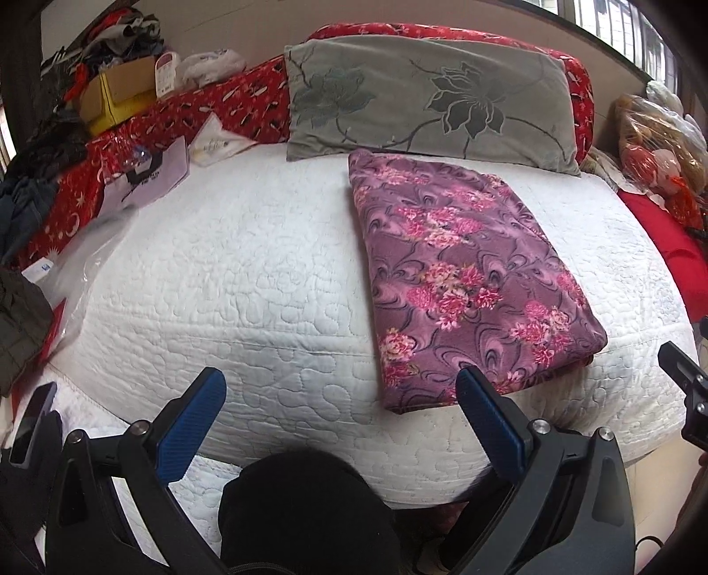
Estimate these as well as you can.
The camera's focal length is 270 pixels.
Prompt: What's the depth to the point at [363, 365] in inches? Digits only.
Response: 8.1

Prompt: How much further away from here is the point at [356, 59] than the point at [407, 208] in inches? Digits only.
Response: 5.1

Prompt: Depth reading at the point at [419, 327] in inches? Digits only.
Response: 7.6

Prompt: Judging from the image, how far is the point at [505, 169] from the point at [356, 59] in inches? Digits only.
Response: 13.7

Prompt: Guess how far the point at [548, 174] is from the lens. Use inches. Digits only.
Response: 16.1

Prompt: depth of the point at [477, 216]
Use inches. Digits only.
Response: 9.5

